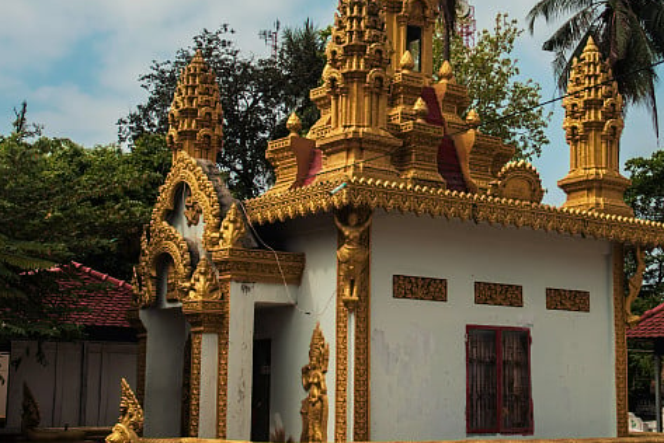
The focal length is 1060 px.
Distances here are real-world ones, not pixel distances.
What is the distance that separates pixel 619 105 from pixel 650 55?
16854 millimetres

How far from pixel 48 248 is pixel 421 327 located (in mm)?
4441

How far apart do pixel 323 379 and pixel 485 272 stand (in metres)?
2.47

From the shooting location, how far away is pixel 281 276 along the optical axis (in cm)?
1226

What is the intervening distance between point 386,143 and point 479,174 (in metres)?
2.93

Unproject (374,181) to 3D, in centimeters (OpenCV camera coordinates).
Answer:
(45, -42, 1122)

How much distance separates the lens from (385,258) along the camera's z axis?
38.9ft

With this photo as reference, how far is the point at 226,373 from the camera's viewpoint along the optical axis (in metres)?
12.0

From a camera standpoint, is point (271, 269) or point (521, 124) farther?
point (521, 124)

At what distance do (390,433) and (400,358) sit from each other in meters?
0.84

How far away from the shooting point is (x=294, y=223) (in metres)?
12.7

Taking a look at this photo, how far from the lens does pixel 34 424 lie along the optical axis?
42.1ft

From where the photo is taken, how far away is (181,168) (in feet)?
44.0

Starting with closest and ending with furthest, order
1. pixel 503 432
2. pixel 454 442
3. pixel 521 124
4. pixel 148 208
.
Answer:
pixel 454 442, pixel 503 432, pixel 148 208, pixel 521 124

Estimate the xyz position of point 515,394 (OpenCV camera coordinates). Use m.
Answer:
(2.23, 2.10, 12.82)

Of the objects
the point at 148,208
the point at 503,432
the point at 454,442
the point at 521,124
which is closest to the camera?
the point at 454,442

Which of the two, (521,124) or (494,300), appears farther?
(521,124)

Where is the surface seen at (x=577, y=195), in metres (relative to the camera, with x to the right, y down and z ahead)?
(3.36, -0.35, 14.37)

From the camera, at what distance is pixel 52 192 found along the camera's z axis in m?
17.4

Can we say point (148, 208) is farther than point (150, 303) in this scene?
Yes

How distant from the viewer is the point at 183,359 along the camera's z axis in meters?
14.0

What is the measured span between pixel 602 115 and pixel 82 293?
9.45m

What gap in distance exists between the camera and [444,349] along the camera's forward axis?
12223 mm
